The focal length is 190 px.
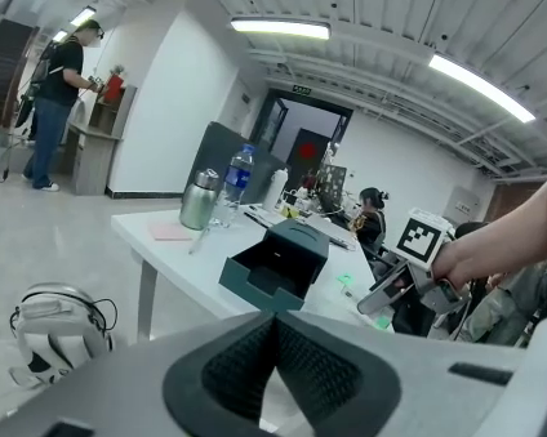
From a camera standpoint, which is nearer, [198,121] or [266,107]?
[198,121]

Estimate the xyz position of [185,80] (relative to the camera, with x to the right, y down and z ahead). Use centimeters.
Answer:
(-114.8, -179.3, 209.0)

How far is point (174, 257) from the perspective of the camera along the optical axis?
0.307 metres

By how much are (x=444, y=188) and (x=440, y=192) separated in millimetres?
110

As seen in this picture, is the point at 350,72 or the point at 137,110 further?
the point at 350,72

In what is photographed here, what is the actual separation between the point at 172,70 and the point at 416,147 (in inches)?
159.54

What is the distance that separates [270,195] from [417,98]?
9.550 feet

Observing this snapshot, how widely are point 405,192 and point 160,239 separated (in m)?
3.884

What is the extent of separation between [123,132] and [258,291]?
2512 millimetres

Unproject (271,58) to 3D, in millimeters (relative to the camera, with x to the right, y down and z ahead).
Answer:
(-38, -2679, 2715)

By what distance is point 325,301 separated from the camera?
0.367 meters

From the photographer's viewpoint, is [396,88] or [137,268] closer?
[137,268]

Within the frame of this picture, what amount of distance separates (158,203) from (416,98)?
3.945m

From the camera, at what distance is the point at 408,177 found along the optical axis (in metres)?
3.108

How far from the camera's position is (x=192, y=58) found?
6.566 ft

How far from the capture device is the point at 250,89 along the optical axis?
132.24 inches

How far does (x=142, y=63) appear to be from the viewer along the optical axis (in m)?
1.647

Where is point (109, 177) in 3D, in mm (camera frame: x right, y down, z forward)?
(-1964, -495, 1899)

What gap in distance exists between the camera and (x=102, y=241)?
4.045 feet

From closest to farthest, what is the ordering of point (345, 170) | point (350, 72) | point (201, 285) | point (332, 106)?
point (201, 285)
point (345, 170)
point (350, 72)
point (332, 106)

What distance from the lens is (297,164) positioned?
3914 mm

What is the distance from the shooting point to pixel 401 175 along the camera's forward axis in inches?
123.88

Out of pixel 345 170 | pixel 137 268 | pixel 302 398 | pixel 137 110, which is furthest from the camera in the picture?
pixel 137 110
